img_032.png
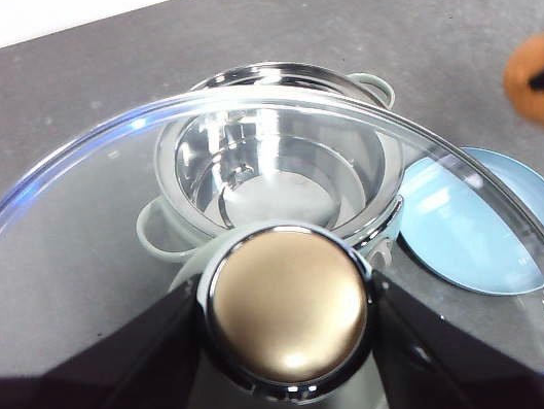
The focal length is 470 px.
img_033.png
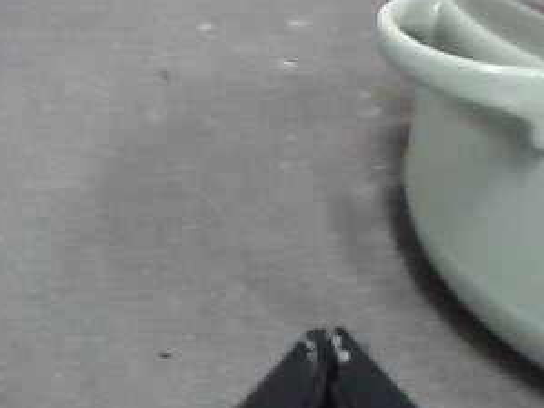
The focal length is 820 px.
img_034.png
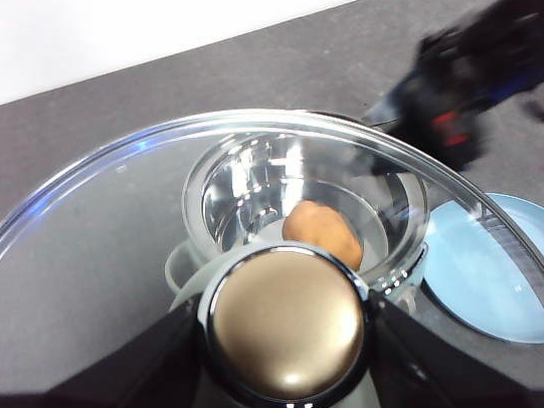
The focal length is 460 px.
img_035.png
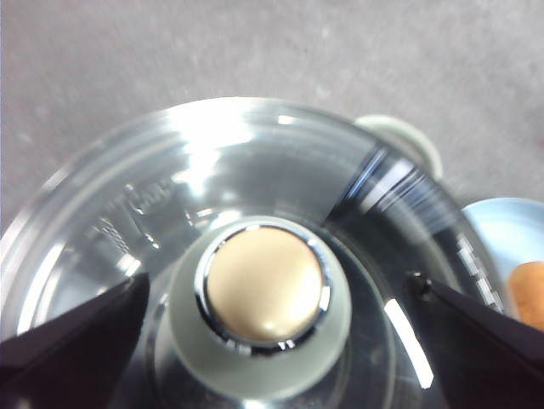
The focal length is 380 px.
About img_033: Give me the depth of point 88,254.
35.6 cm
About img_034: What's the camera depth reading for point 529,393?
6.0 cm
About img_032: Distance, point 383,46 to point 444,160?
61.6 cm
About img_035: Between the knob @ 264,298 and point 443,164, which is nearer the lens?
the knob @ 264,298
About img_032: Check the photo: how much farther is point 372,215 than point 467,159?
23.0 cm
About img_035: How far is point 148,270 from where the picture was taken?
23.3 cm
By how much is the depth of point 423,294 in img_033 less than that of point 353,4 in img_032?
47.9 cm
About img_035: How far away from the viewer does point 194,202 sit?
23.5 cm
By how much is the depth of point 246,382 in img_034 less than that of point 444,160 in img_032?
8.3 cm
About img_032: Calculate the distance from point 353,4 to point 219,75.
42.5 cm
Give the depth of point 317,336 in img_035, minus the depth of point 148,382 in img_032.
4.5 cm
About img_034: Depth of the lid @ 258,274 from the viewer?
11.5 cm
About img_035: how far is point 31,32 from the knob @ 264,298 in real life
45.1 cm
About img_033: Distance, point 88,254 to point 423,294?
14.2 cm
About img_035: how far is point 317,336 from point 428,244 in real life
11.8 cm
